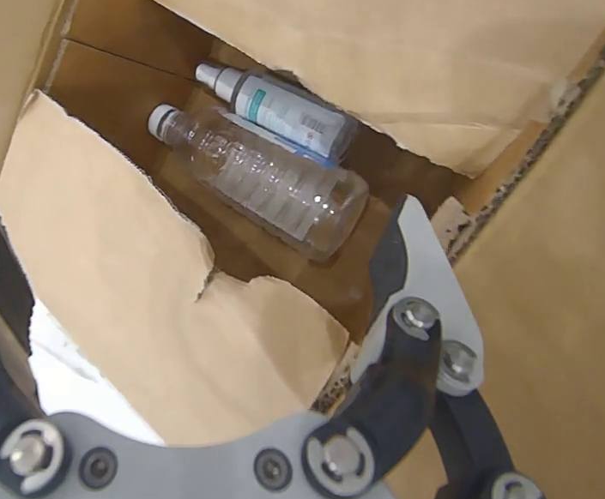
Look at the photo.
I want to know how far the spray bottle @ (x=281, y=115) is from the camera. Round it.
Answer:
Roughly 12 inches
What distance separates the spot at pixel (x=202, y=123) from the camera? Round it.
Answer:
Roughly 12 inches
Which is the more faraway one, the spot at pixel (x=260, y=337) or the spot at pixel (x=12, y=133)?
Answer:
The spot at pixel (x=12, y=133)
What's the camera depth reading for the spot at pixel (x=118, y=373)? Round it.
Answer:
Roughly 9 inches
The spot at pixel (x=283, y=156) is how far from the camera? Round it.
Answer:
Roughly 12 inches
